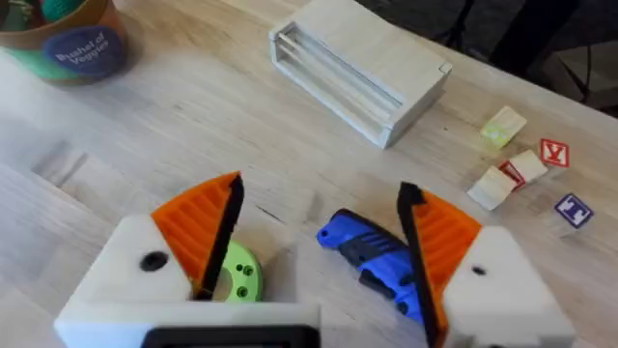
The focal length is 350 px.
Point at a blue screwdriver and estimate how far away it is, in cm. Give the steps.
Position in the image: (376, 260)
Edge pixels: (365, 285), (399, 240)
Apparent span = sqrt((399 - 365)^2 + (285 - 240)^2) = 56 px
Physical span ≈ 5.1 cm
Depth = focal length * physical span / apparent span = 350 * 5.1 / 56 = 31.9 cm
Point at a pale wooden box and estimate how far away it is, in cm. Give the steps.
Position in the image: (357, 67)
Edge pixels: (323, 104), (386, 22)
Apparent span = sqrt((386 - 323)^2 + (104 - 22)^2) = 103 px
Physical span ≈ 12.1 cm
Depth = focal length * physical span / apparent span = 350 * 12.1 / 103 = 41.1 cm
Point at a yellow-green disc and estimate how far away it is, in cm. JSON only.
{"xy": [237, 275], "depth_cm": 32.3}
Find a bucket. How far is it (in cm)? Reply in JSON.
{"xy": [63, 35], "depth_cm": 36.0}
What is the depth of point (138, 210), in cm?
36.8
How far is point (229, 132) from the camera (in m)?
0.41
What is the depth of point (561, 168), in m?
0.37
